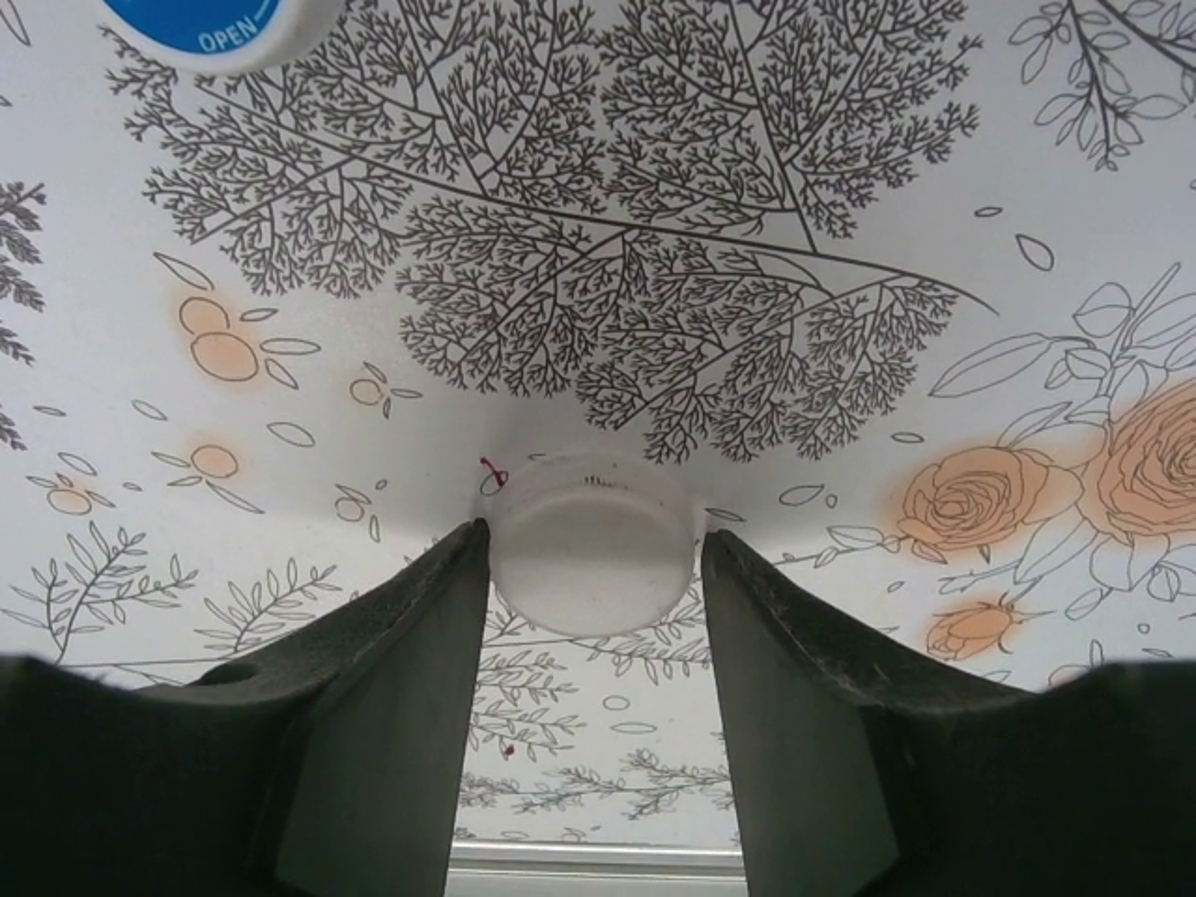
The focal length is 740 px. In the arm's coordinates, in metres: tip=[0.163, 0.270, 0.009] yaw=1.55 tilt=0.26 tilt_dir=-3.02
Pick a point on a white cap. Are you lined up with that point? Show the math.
White cap: at (597, 546)
Where the gripper would land: (593, 540)
Error right in the image ~ 0.001 m
Error up in the image ~ 0.005 m
Image right, in the arm's axes = (cos(yaw), sin(yaw)) = (cos(1.55), sin(1.55)) = (0.021, 1.000)
Image up, in the arm's axes = (-sin(yaw), cos(yaw)) = (-1.000, 0.021)
Move = error right * image right + error up * image up = 0.001 * (0.021, 1.000) + 0.005 * (-1.000, 0.021) = (-0.005, 0.001) m
Goal = tip + move = (0.163, 0.270) + (-0.005, 0.001) = (0.158, 0.271) m
Distance to move = sqrt((-0.005)**2 + 0.001**2) = 0.005 m
Lined up (within 0.02 m)? 0.005 < 0.02, so yes
